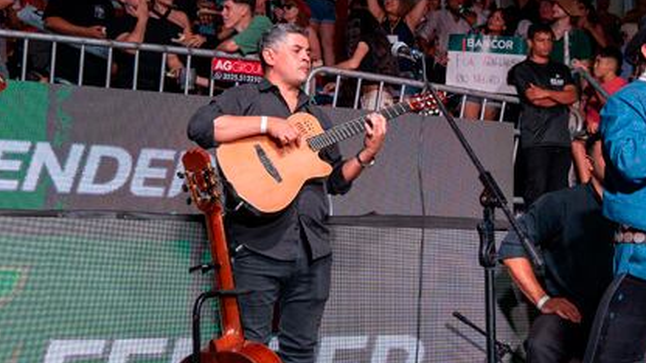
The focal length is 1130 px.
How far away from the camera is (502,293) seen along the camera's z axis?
6967 millimetres

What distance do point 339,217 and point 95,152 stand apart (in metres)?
1.62

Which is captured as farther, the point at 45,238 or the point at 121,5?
the point at 121,5

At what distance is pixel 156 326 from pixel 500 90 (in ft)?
14.0

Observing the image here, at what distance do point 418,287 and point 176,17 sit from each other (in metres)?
3.83

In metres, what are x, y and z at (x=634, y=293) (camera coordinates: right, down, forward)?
(1.25, 0.45, 4.56)

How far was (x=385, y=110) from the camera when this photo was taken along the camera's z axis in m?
5.76

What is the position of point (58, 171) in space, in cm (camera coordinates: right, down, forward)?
(-159, -6, 678)

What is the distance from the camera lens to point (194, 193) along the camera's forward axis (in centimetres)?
499

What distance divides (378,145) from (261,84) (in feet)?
2.17

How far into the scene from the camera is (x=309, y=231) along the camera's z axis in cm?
548

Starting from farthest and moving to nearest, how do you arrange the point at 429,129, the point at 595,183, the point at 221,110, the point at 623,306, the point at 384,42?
the point at 384,42, the point at 429,129, the point at 595,183, the point at 221,110, the point at 623,306

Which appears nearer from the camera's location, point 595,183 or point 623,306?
point 623,306

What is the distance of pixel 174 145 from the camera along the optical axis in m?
7.22

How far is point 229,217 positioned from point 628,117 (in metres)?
1.87

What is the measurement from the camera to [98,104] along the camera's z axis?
6966 mm

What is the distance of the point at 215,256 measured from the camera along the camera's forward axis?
4954mm

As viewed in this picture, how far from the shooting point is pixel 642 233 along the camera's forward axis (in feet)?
15.3

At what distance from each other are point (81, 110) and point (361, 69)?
3.65 metres

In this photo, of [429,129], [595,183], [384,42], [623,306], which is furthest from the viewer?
[384,42]

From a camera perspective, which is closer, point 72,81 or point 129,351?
point 129,351

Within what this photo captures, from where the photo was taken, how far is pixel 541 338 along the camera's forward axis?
6350 mm

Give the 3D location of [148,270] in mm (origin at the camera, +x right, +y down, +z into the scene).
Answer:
(-926, 473, 5961)
